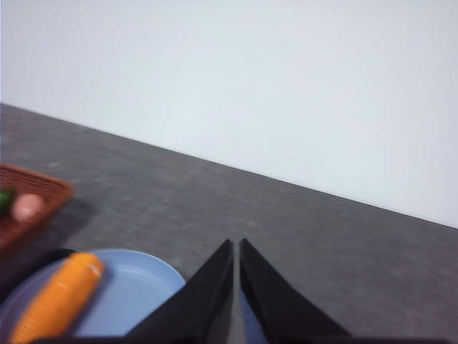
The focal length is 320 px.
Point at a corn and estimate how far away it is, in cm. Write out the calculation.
Location: (59, 295)
Opposite edges: (40, 289), (75, 317)
Size in the image = √((75 - 40)² + (317 - 289)²) = 45 px
True size ≈ 4.8 cm
Depth = focal length · true size / size in the image = 320 · 4.8 / 45 = 34.1 cm
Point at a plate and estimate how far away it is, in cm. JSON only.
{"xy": [137, 287], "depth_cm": 41.8}
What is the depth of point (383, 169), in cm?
68.6
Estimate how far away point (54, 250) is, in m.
0.458
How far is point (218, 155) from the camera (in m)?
0.791
